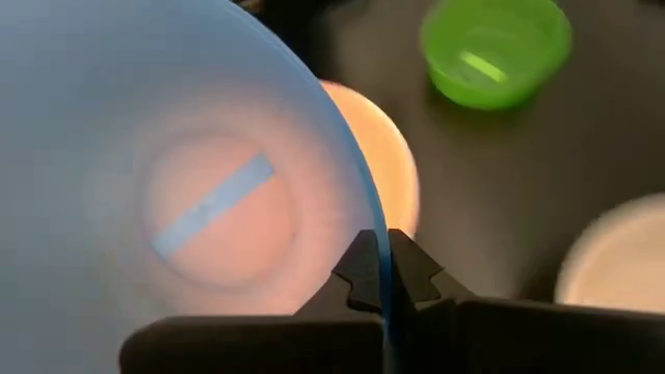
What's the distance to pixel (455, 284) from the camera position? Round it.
About 3 inches
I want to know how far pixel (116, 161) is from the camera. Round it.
About 6 inches
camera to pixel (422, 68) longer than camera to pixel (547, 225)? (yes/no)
Yes
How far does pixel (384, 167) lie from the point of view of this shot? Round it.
About 8 inches
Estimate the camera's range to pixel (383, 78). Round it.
About 15 inches
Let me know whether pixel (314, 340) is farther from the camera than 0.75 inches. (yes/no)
Yes
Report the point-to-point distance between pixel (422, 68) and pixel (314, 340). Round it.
About 15 inches
